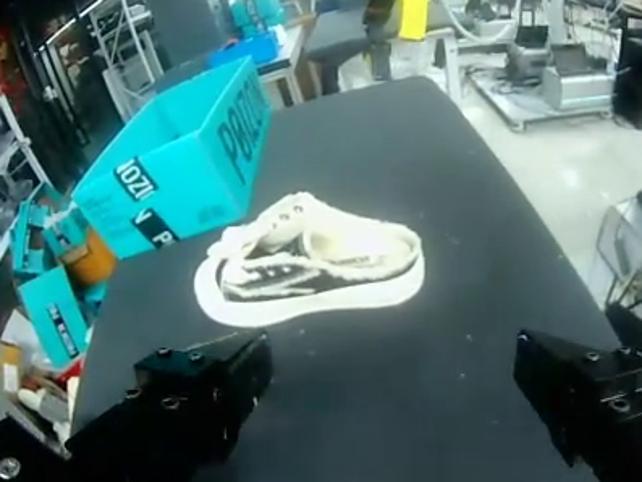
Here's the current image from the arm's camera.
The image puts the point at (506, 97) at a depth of 1751 millimetres.
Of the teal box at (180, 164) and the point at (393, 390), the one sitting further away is the teal box at (180, 164).
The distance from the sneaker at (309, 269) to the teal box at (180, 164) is 270 millimetres.
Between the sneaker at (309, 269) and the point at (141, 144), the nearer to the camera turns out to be the sneaker at (309, 269).
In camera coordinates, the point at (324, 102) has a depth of 745 millimetres.
